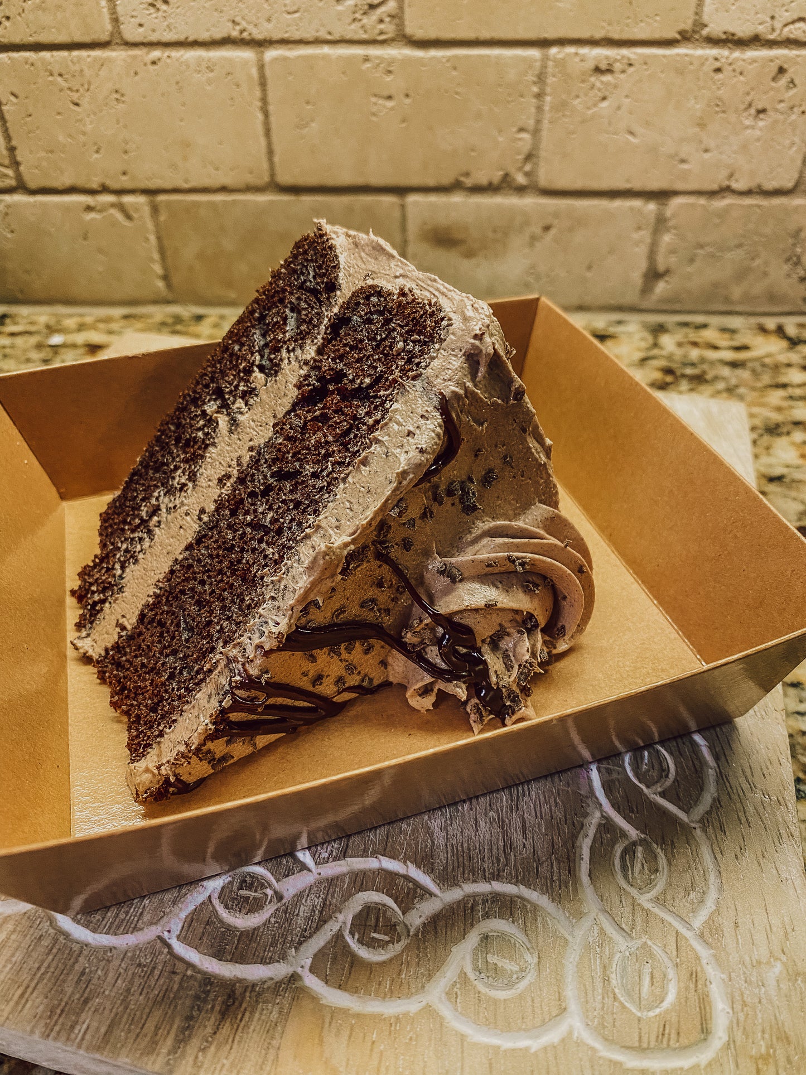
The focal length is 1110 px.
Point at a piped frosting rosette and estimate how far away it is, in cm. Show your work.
Pixel: (503, 607)
Opposite edges: (428, 708), (570, 521)
Apparent size = sqrt((570 - 428)^2 + (708 - 521)^2) = 235 px
True size: about 4.8 cm
Depth = focal length * true size / apparent size = 1110 * 4.8 / 235 = 22.7 cm
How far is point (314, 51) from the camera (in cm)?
33.1
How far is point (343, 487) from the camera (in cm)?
21.1
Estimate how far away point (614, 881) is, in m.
0.206
